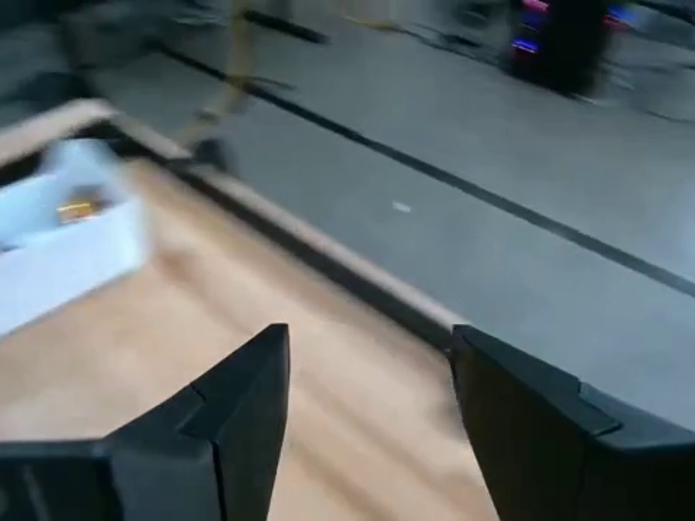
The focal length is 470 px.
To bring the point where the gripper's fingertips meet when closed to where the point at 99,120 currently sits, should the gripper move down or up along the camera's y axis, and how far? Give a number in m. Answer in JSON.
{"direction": "up", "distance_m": 0.208}

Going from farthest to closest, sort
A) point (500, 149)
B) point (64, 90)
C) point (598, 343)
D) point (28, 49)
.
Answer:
point (28, 49), point (64, 90), point (500, 149), point (598, 343)

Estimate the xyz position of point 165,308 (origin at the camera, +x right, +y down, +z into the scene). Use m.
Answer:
(-0.166, 0.044, 0.422)

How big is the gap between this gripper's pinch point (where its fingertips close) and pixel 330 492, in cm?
25.2

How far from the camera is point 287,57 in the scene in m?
2.796

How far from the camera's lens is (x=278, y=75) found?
2.626 metres

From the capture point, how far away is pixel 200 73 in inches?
104.92

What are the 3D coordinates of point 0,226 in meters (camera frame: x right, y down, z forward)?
(-0.342, -0.034, 0.447)

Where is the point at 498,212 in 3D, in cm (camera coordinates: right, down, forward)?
(59.1, -19.1, 186.0)

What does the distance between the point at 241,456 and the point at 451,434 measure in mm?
311

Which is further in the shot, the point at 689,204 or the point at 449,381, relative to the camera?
the point at 689,204

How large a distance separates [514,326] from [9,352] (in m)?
1.371

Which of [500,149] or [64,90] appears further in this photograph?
[64,90]

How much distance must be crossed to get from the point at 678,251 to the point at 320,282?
69.47 inches

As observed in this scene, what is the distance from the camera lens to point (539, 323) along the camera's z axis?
149.2 centimetres

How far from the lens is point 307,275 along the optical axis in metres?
0.454

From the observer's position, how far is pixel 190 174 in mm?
537

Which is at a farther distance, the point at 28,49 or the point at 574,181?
the point at 28,49

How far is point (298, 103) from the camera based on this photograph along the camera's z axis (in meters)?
2.408

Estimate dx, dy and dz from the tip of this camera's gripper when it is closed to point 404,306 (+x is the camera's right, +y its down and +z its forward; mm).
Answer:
(43, 22, 308)

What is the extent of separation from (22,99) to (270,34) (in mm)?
1507

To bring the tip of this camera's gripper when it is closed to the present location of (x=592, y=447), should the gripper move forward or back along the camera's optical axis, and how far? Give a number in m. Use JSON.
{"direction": "back", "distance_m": 0.051}

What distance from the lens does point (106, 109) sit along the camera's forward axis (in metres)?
0.646

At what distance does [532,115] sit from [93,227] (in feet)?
7.883

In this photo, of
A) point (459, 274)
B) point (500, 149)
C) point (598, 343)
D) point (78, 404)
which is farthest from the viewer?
point (500, 149)

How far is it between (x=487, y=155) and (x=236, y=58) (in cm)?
160.4

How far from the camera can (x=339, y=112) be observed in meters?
2.359
